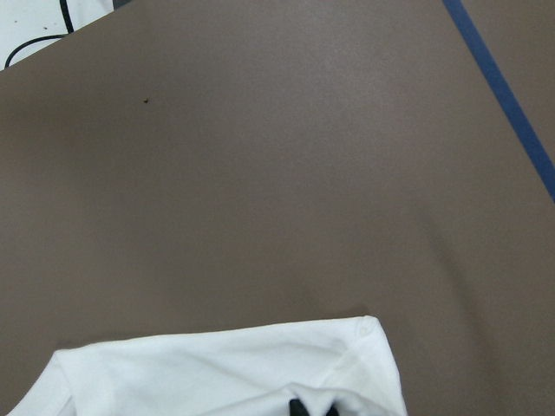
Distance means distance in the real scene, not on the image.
> Quick check: how far is point column 368, row 78 from point column 223, row 110?
0.100 metres.
> What's the z-distance of point column 99, row 180 from the camera?
0.286 metres.
> Q: distance between point column 99, row 180 and point column 477, row 30?
0.274 metres.
